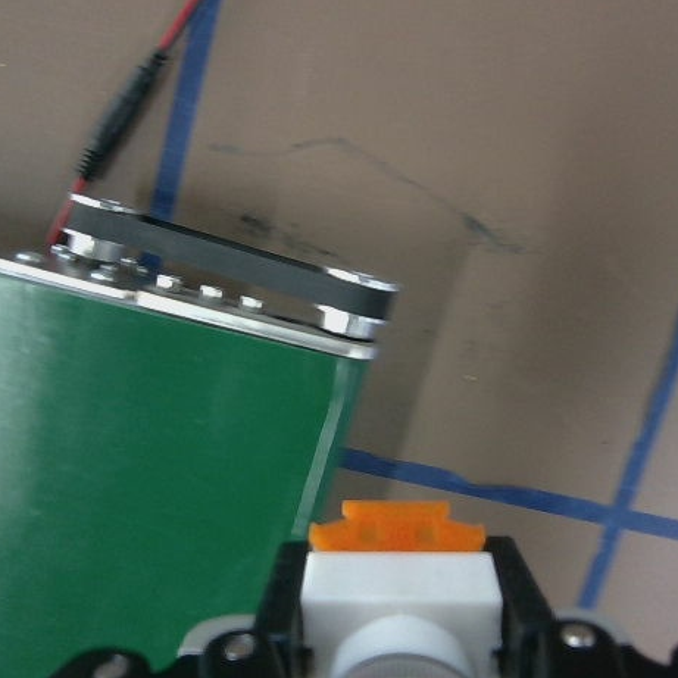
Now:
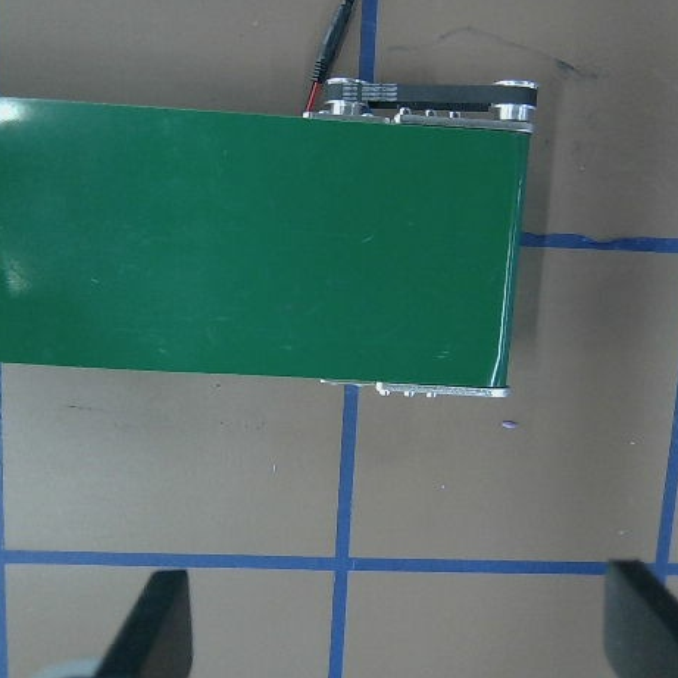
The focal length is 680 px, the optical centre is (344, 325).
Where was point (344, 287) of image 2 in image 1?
[18, 543]
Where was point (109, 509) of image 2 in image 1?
out of view
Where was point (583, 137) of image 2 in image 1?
[481, 335]
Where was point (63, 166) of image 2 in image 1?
out of view
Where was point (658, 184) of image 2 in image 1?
[576, 421]
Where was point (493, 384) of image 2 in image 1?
out of view
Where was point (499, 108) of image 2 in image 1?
[323, 311]
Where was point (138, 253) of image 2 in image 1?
out of view
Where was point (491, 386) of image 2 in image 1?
out of view
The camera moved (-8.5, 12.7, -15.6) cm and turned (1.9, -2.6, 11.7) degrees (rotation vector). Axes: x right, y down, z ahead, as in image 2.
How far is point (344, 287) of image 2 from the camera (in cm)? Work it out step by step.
Same point in image 1: (18, 543)
Lens distortion: small
Without the rotation = (18, 543) rotated by (-1.9, 2.6, -11.7) degrees = (104, 622)
Shift in y = 622 - 287 = 335 px
Pixels from centre = 622 - 325 = 297 px
Depth = (focal length × move down - pixels from centre × move ahead) / shift = (680 × 12.7 - 297 × (-15.6)) / 335 = (8636 - (-4633.2)) / 335 = 13269.2 / 335 = 39.6 cm
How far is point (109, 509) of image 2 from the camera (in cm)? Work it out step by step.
Same point in image 1: out of view, so can't triangulate
Depth ≈ 47.9 cm
